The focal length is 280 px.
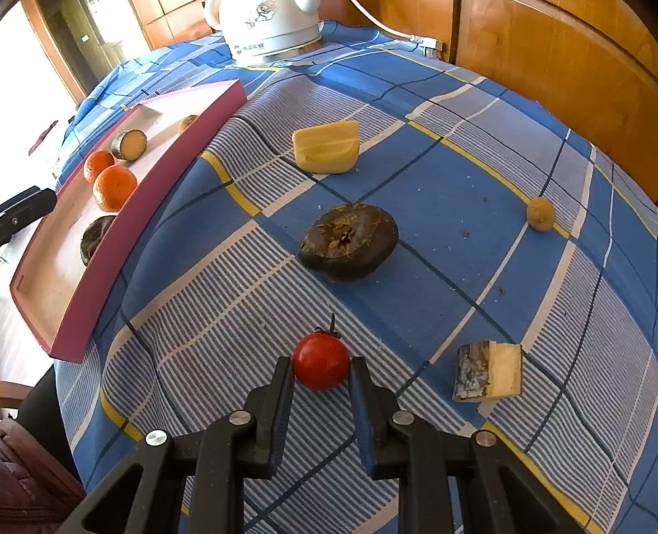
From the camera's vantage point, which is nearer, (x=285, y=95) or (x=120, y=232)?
(x=120, y=232)

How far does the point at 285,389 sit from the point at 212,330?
0.223ft

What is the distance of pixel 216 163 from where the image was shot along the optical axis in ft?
0.591

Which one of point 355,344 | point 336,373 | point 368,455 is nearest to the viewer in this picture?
point 368,455

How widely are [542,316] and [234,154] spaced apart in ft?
0.775

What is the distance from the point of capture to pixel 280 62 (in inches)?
11.52

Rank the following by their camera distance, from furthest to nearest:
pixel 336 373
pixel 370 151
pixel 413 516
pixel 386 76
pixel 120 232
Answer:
pixel 386 76
pixel 370 151
pixel 120 232
pixel 336 373
pixel 413 516

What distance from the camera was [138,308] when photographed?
0.132 metres

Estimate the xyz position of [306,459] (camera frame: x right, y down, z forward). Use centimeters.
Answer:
(-1.0, 8.9, 10.7)

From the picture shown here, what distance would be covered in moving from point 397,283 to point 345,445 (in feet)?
0.289

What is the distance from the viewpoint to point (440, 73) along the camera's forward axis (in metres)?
0.272

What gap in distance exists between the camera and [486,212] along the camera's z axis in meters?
0.168

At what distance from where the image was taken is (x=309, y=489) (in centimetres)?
9.8

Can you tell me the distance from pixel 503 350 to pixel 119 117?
0.531 metres

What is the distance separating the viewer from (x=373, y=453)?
0.210 feet

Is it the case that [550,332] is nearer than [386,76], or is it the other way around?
[550,332]

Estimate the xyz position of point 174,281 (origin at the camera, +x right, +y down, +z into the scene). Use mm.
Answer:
(-95, 8, 152)

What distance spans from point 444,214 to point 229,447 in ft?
0.562

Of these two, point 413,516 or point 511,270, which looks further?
point 511,270

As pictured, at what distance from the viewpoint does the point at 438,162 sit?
19.1 centimetres

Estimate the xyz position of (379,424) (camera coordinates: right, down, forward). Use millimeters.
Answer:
(16, 47, 73)

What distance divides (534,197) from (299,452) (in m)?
0.218

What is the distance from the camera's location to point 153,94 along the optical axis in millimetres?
327
